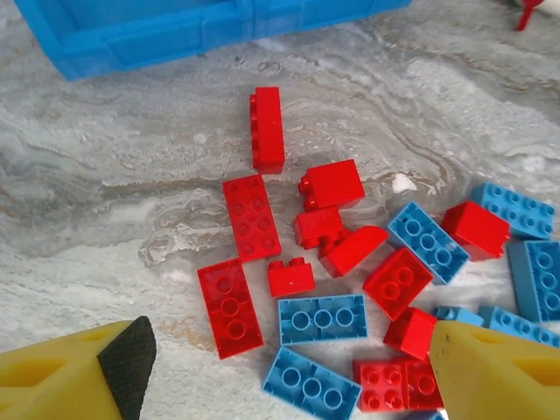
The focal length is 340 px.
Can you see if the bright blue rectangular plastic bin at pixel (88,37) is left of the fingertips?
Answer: Yes
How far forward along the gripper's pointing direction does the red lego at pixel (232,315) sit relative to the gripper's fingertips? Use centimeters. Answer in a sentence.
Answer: Along the gripper's pointing direction, the red lego at pixel (232,315) lies ahead of the fingertips by 11.6 cm.
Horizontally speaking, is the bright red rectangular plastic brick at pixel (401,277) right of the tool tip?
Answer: Yes
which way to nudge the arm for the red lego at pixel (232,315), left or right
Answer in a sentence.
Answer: Relative to the end effector, the red lego at pixel (232,315) falls on the left.
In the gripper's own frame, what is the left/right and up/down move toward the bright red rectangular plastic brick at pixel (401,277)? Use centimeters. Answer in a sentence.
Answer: The alignment correction needed for the bright red rectangular plastic brick at pixel (401,277) in the gripper's own frame is 8.6 cm right and 8.8 cm down.
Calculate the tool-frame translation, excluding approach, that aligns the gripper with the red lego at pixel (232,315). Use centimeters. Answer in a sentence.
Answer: The alignment correction needed for the red lego at pixel (232,315) in the gripper's own frame is 3.9 cm left and 9.8 cm down.
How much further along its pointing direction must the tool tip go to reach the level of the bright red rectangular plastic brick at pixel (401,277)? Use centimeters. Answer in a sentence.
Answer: To be level with the bright red rectangular plastic brick at pixel (401,277), the gripper must still advance 14.7 cm.
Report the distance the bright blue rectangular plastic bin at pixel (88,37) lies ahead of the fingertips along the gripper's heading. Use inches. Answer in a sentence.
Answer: In the pointing direction, the distance still to close between the jaws and the bright blue rectangular plastic bin at pixel (88,37) is 7.9 in.
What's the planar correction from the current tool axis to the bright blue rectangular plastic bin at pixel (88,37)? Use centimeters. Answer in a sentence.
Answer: Aligning the claw with the bright blue rectangular plastic bin at pixel (88,37) in the gripper's frame takes 14.2 cm left and 7.9 cm up.
